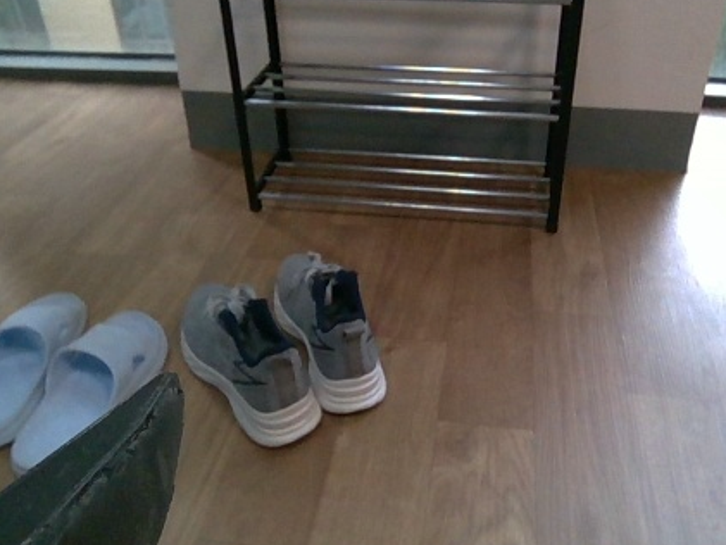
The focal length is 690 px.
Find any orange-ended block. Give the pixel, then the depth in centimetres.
The camera can't see the orange-ended block from here.
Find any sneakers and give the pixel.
(249, 356)
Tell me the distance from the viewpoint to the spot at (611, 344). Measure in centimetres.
83.1 cm
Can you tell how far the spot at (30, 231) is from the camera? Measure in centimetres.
108.9 cm
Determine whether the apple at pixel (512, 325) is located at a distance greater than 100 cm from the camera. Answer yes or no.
I don't see any apple in this image.
